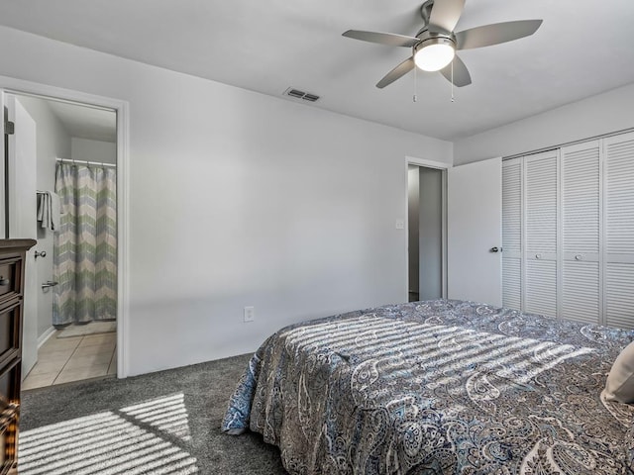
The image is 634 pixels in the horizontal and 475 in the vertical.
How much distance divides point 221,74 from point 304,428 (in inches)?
102

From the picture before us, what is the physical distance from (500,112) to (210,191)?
3.08 m

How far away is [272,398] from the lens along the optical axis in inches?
54.9

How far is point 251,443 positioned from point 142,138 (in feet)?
7.30

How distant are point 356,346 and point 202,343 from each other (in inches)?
71.1

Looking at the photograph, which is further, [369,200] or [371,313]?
[369,200]

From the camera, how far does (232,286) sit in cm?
271

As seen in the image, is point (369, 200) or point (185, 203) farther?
point (369, 200)

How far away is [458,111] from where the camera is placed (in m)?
3.25

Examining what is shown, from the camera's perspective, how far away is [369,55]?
2248 millimetres

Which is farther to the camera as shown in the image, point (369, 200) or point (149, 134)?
point (369, 200)

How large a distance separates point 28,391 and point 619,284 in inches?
188

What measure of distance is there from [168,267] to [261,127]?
1486 millimetres

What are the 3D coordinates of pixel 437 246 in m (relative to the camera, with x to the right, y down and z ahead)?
(1.75, 0.14, 4.49)

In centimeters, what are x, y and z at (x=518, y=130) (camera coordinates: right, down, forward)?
(229, -122, 350)

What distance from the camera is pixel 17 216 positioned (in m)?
2.19

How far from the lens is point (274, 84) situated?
106 inches

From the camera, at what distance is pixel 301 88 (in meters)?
2.76

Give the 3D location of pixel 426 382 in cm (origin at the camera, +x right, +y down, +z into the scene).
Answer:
(34, 44, 94)

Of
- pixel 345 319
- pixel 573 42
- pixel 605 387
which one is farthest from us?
pixel 573 42

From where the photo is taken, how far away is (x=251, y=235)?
2.81 metres

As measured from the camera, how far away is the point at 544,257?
3.31 meters

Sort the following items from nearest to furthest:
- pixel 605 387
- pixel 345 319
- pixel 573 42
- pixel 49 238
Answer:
pixel 605 387, pixel 345 319, pixel 573 42, pixel 49 238
